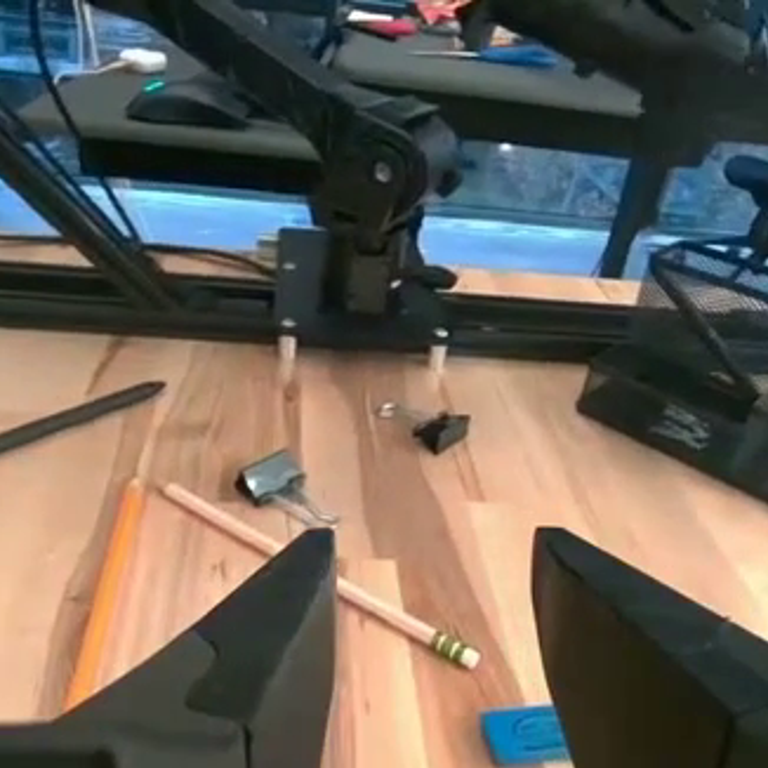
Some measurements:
(1) Tell me: which way should the gripper move sideways to avoid the blue eraser located at (526, 736), left or right?
Solution: left
(2) What horizontal direction, left or right, takes the blue eraser located at (526, 736) to the wooden pencil located at (392, 616) in this picture?
Solution: left
(3) can you tell me if the blue eraser located at (526, 736) is down or up from the wooden pencil located at (392, 616) in the picture?
Solution: down
